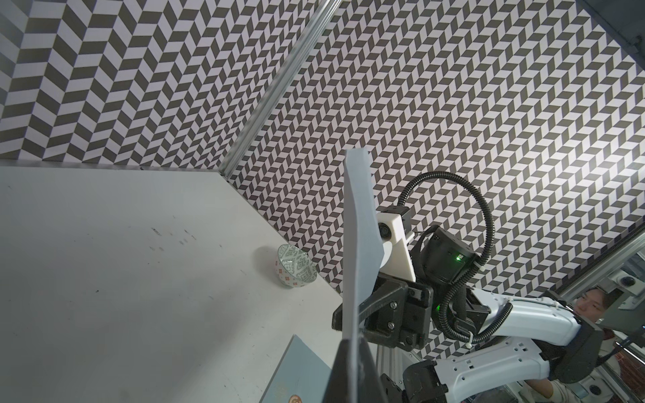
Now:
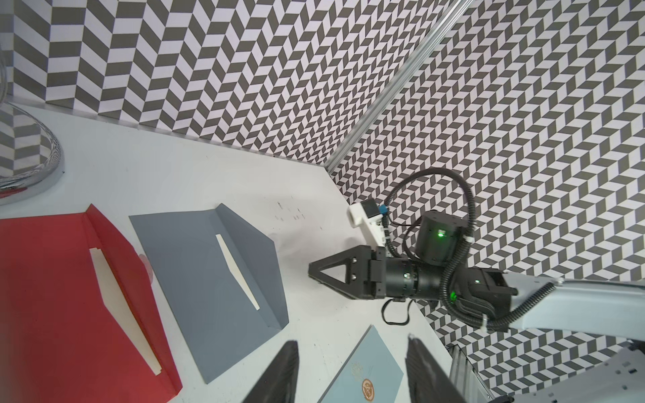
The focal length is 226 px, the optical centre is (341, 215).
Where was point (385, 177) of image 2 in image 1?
[291, 175]
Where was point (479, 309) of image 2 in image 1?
moved
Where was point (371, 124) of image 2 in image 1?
[266, 119]
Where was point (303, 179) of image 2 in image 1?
[191, 191]
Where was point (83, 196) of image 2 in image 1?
out of view
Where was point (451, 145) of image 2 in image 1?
[346, 138]
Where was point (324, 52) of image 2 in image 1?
[183, 38]
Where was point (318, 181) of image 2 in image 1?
[214, 190]
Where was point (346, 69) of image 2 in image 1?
[220, 59]
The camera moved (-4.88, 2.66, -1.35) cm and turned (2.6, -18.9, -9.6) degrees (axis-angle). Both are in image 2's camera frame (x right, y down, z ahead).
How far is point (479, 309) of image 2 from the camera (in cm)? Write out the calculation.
Same point in image 1: it moved, so can't triangulate
Depth by eye: about 29.1 cm
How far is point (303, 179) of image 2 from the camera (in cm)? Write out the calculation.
Same point in image 1: (191, 191)
Lens distortion: small
With the camera's turn undone = (191, 191) rotated by (-2.6, 18.9, 9.6) degrees = (286, 188)
Disparity in x = 286 - 303 = -17 px
Pixels from centre = 286 - 341 = -55 px
Depth = (focal length * move right - pixels from centre * move ahead) / disparity = (226 * (-4.88) - (-55) * (-1.35)) / (-17) = (-1102.88 - 74.25) / (-17) = -1177.13 / (-17) = 69.2 cm
